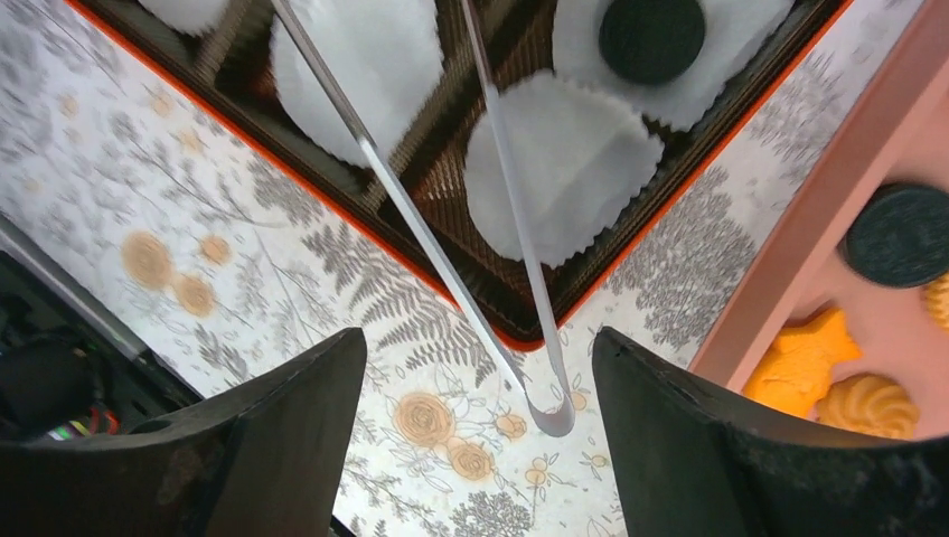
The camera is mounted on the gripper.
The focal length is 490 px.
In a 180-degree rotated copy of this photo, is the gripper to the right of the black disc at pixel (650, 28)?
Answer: yes
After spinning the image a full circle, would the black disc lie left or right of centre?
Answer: right
